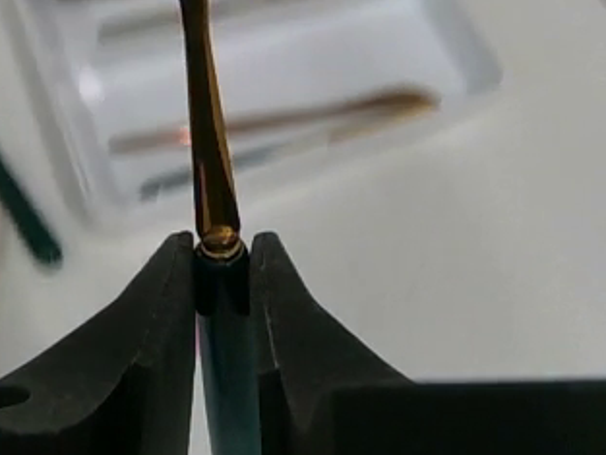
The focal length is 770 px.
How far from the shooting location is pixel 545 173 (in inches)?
19.56

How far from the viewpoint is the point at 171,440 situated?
0.338 ft

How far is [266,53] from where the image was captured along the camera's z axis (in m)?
0.480

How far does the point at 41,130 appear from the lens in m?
0.431

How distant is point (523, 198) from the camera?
0.487 meters

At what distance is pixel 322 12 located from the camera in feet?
1.624

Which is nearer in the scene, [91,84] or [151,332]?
[151,332]

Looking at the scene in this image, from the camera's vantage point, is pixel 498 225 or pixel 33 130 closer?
pixel 33 130

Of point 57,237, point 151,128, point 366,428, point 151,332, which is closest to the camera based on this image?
point 366,428

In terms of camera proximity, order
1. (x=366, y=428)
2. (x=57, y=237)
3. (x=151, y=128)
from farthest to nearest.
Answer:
(x=151, y=128), (x=57, y=237), (x=366, y=428)

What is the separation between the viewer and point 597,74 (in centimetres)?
53.7

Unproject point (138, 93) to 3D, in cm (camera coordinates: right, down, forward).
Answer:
(-9.9, -8.0, 44.9)

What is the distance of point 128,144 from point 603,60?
1.107 feet

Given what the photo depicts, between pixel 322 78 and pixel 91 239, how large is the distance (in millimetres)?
176

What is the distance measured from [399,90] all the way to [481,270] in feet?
0.408

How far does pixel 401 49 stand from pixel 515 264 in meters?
0.157

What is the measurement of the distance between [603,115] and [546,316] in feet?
0.510

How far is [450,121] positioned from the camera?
490 mm

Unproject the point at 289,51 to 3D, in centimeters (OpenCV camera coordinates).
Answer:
(-0.9, -11.3, 48.4)

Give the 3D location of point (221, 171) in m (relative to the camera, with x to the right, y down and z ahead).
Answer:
(-0.014, -0.010, 0.131)

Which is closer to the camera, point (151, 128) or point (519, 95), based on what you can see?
point (151, 128)

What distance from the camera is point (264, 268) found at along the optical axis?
0.398ft

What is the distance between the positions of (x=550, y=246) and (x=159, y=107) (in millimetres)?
251
